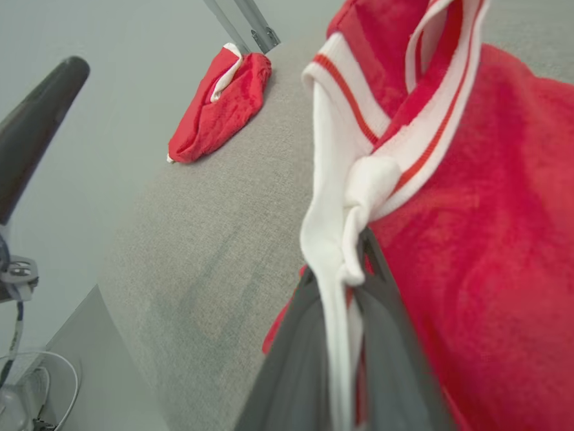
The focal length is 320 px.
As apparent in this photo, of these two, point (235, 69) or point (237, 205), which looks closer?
point (237, 205)

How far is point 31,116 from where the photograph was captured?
15.7 cm

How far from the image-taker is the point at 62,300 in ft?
3.192

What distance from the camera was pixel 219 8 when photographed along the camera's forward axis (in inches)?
39.36

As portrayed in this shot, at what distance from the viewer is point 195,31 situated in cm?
98.2

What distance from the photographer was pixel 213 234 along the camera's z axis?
31.2 centimetres

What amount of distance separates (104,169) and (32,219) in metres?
0.209

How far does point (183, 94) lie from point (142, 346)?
34.71 inches

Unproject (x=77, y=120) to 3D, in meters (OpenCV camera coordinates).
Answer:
(-0.530, -0.244, 0.886)

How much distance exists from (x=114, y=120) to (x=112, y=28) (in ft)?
0.760

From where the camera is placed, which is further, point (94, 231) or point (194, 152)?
point (94, 231)

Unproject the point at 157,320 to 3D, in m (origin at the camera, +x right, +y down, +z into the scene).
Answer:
(-0.113, 0.093, 0.303)

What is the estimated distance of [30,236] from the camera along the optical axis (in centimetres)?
91.3

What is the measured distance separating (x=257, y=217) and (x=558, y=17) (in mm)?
317

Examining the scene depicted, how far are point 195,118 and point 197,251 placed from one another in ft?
0.582

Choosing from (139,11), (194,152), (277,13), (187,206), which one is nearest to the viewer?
(187,206)

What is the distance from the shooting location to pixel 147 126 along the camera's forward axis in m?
0.987

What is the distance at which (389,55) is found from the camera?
0.120 m

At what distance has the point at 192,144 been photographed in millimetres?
411

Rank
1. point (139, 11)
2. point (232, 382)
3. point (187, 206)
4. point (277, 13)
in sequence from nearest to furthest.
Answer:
point (232, 382)
point (187, 206)
point (139, 11)
point (277, 13)

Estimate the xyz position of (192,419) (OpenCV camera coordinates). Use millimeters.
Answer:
(-64, 140, 230)

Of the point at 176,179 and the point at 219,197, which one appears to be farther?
the point at 176,179

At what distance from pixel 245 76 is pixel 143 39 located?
66.1 cm
